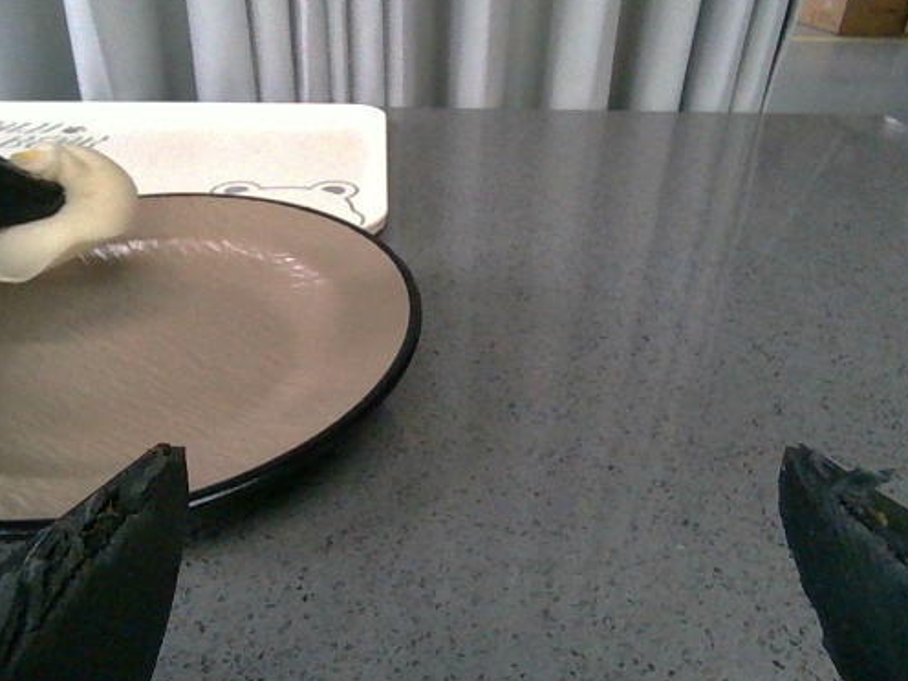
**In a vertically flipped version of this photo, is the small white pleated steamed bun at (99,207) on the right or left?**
left

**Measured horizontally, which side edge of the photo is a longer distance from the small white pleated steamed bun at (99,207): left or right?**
right

